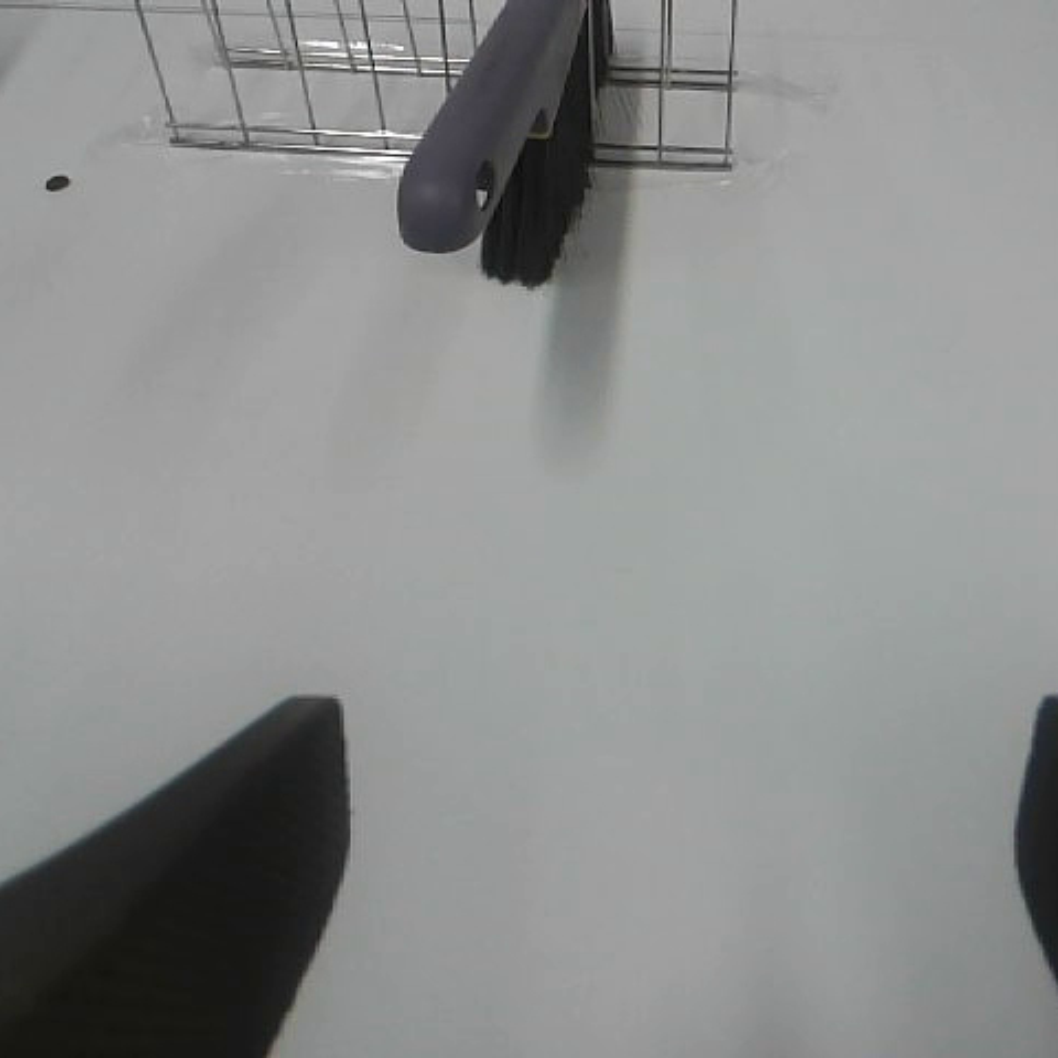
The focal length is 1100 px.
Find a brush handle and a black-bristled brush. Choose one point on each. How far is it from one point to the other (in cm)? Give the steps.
Brush handle: at (505, 98), depth ≈ 39.2 cm
Black-bristled brush: at (501, 164), depth ≈ 38.2 cm
Offset in the image plane ≈ 2.6 cm
Depth offset = 39.2 − 38.2 = 1.0 cm
Distance = √(offset in the image plane² + depth offset²) = √(2.6² + 1.0²) = 2.8 cm
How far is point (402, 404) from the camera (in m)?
0.472
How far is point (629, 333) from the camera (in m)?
0.507
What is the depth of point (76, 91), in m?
0.610
